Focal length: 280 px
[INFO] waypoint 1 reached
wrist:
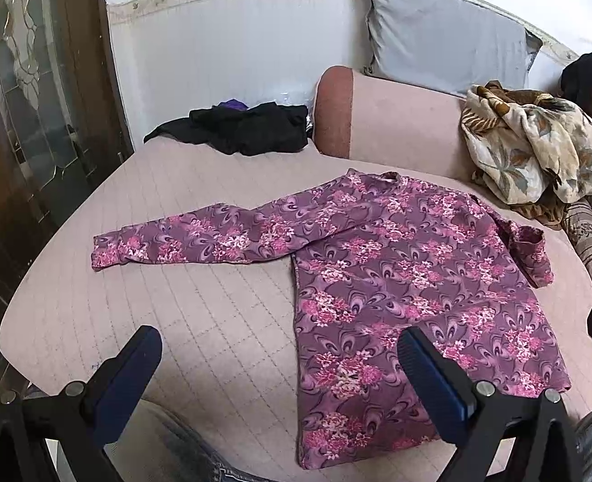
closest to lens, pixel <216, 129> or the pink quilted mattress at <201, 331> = the pink quilted mattress at <201, 331>
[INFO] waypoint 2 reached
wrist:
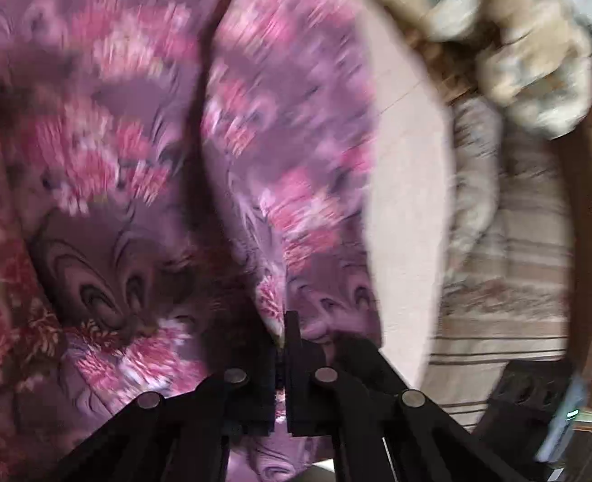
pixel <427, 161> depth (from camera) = 0.32 metres
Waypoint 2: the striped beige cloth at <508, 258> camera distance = 0.41 metres
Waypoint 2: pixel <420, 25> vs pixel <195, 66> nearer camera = pixel <195, 66>
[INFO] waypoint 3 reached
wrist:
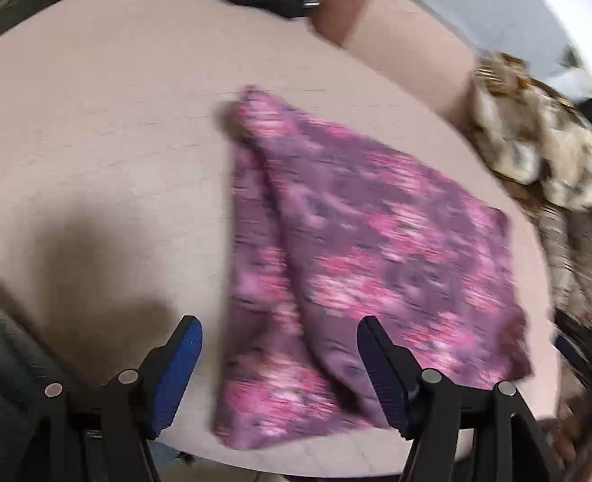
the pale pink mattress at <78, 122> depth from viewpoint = 0.19 metres
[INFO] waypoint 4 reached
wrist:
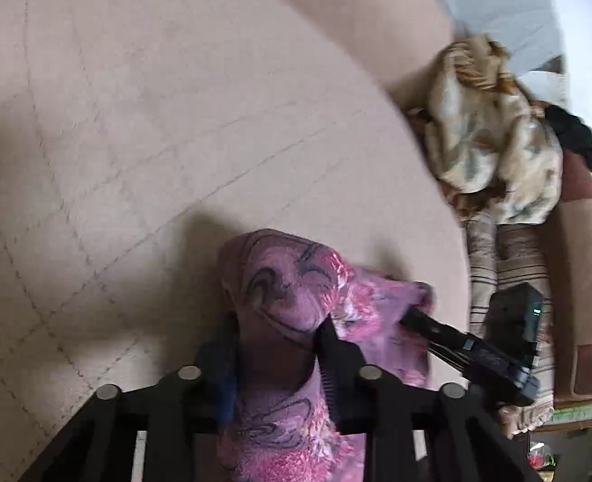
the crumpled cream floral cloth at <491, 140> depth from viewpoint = 0.47 metres
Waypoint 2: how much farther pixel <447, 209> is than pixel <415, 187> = 0.09 metres
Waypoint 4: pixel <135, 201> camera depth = 0.11 metres
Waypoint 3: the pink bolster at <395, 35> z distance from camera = 0.51 metres
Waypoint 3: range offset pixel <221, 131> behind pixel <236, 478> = 0.11 metres
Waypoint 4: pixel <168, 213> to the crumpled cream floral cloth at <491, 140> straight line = 0.63 metres
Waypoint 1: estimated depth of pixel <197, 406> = 0.27 metres
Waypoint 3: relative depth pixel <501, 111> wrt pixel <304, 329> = 0.35 metres
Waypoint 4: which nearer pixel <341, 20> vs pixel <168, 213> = pixel <168, 213>
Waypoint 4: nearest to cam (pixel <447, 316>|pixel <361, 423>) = pixel <361, 423>
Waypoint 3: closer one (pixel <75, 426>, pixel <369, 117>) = pixel <75, 426>
